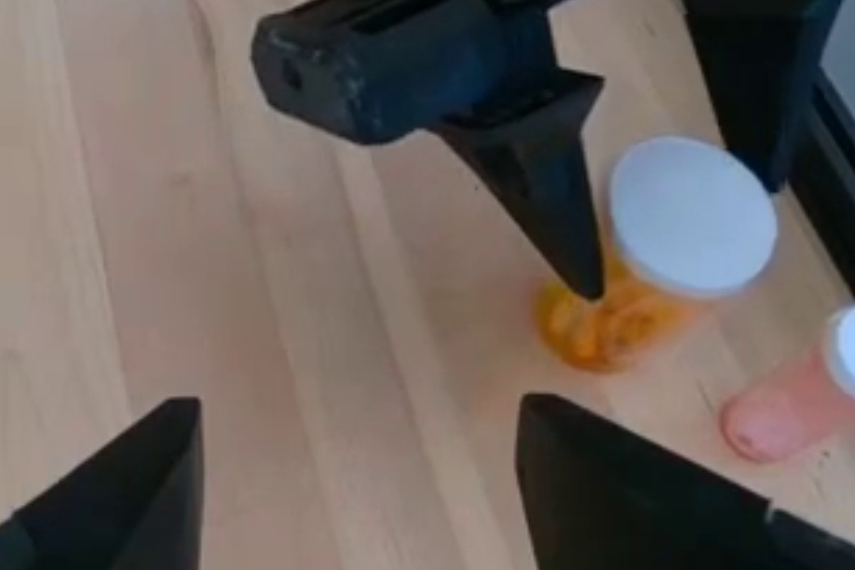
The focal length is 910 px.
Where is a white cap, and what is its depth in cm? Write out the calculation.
Pixel: (694, 219)
Edges: (613, 217), (775, 217)
Apparent size = 775 - 613 = 162 px
True size: about 4.2 cm
Depth = focal length * true size / apparent size = 910 * 4.2 / 162 = 23.6 cm
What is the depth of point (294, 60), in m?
0.182
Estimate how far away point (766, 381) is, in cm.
25.9
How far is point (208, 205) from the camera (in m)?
0.295
